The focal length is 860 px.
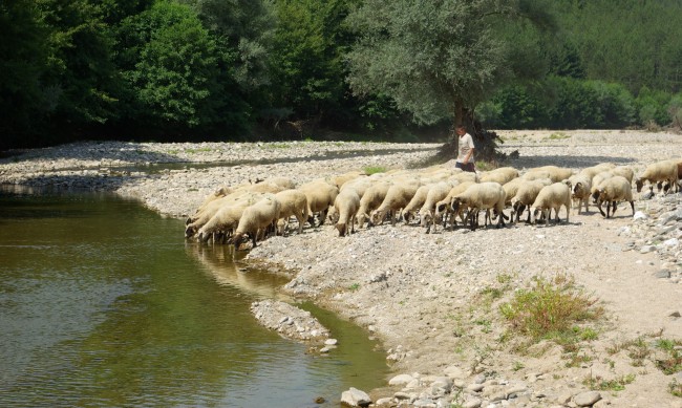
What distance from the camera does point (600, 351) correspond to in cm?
1070

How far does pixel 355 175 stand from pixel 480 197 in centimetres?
694

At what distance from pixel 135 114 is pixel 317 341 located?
154 ft

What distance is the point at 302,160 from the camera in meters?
45.1

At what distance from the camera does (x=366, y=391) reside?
417 inches

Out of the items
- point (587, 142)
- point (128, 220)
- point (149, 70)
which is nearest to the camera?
point (128, 220)

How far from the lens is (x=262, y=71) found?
65312mm

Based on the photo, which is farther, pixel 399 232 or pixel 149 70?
pixel 149 70

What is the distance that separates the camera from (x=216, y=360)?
11.9 m

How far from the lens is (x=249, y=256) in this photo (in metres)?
19.5

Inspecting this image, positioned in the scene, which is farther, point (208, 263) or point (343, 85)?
point (343, 85)

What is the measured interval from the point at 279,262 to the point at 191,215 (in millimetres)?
7132

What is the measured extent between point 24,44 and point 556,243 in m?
27.8

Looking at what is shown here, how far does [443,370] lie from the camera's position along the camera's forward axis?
36.6ft

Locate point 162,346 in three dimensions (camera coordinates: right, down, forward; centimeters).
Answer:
(-262, 209, 1262)

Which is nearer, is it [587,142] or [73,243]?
[73,243]

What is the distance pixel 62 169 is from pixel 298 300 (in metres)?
27.8

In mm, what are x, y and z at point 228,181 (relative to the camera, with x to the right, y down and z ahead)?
(-4267, -834, 32562)

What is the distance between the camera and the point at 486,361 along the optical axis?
1132cm

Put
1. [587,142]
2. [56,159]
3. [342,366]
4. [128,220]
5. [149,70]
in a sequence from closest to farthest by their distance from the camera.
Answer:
[342,366]
[128,220]
[56,159]
[149,70]
[587,142]

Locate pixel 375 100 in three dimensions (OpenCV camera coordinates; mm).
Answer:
(2998, -9133, 75688)

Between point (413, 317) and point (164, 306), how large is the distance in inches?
173

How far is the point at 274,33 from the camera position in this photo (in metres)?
65.9
